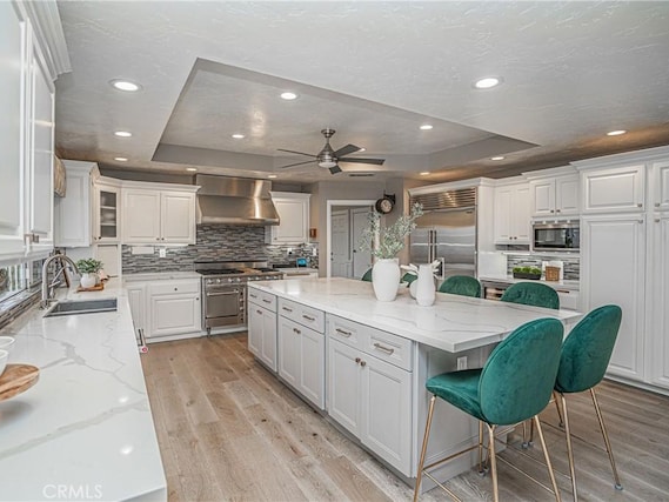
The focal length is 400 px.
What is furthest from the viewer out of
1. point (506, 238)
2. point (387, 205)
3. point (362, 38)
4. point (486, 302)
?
point (387, 205)

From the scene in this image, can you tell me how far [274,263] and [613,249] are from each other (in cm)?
458

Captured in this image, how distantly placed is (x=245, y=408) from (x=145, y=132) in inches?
95.9

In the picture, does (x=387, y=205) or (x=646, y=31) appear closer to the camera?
(x=646, y=31)

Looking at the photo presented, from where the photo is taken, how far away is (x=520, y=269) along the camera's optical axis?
486 cm

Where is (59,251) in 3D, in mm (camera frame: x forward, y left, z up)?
(4032, 2818, 0)

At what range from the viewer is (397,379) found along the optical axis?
214 centimetres

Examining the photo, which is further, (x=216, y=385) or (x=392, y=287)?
(x=216, y=385)

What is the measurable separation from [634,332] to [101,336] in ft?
13.9

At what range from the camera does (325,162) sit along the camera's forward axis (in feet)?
12.9

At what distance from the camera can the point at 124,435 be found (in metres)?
0.99

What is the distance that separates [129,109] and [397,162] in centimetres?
345

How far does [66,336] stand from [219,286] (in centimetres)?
337

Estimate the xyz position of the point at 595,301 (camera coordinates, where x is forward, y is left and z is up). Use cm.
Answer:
(389, -253, -49)

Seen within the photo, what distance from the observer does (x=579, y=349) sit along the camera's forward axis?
6.53ft

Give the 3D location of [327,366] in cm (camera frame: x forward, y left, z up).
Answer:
(282, 5, -82)

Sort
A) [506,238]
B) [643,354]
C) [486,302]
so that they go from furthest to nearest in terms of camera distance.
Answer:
[506,238] > [643,354] > [486,302]

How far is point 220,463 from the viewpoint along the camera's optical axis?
2.37 m

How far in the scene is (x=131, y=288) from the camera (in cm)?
486

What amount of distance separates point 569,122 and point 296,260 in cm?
446

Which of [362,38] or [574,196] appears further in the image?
[574,196]

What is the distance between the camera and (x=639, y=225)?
3584 millimetres

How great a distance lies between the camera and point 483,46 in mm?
1943
